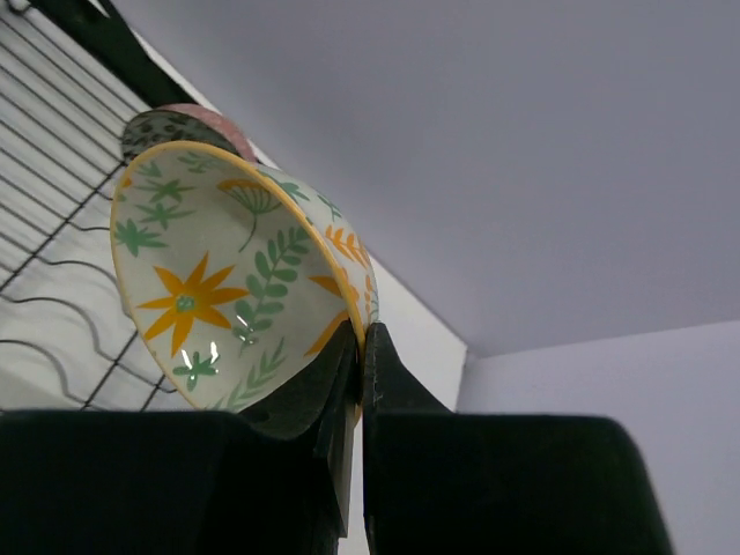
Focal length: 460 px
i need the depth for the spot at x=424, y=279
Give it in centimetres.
63.2 cm

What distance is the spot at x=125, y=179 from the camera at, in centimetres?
15.7 cm

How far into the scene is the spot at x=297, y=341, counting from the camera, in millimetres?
185 mm

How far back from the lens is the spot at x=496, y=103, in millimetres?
401 mm

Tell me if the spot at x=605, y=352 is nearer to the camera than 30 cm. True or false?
False

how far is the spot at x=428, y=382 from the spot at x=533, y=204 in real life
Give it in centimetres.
29.6 cm

